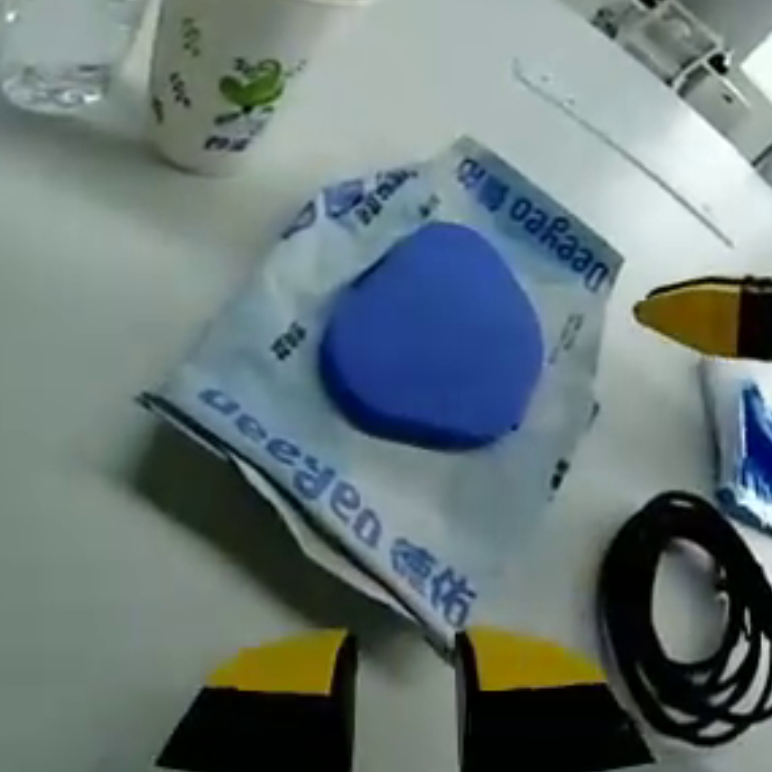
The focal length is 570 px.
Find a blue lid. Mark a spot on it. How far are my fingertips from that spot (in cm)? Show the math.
Where the fingertips would meet: pixel (395, 602), depth ≈ 12.4 cm
Blue lid: pixel (429, 358), depth ≈ 18.7 cm
Forward = object depth − fingertip depth = 18.7 − 12.4 = 6.3 cm
Right of the fingertips ≈ 1.0 cm
Down from the fingertips ≈ -5.8 cm
Distance = √(forward² + right² + down²) = √(6.3² + 1.0² + (-5.8)²) = 8.6 cm
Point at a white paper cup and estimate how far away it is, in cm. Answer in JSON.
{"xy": [255, 6], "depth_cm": 13.2}
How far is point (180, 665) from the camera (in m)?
0.112
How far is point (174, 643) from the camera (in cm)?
11.4
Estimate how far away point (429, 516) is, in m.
0.159
